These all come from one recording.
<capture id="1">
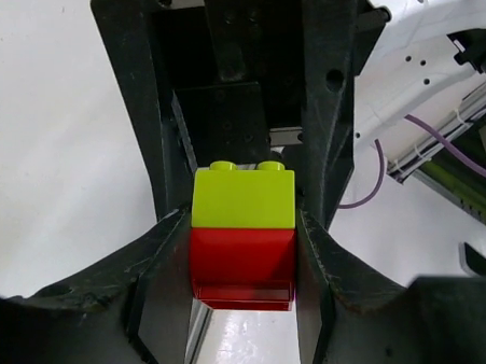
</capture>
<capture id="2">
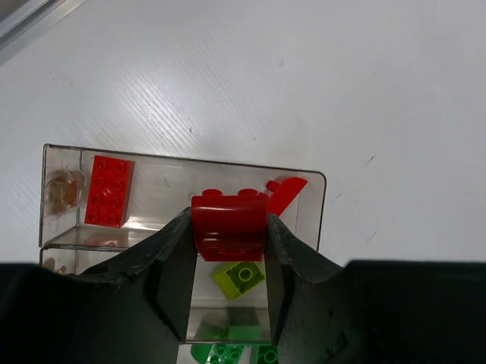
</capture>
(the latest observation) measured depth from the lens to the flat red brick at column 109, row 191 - 27.1cm
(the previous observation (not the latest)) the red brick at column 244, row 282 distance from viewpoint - 13.0cm
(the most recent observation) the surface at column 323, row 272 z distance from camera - 7.4cm
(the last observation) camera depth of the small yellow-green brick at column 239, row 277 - 29.5cm
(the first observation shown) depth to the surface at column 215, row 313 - 50.6cm
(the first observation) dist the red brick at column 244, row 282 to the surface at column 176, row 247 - 2.9cm
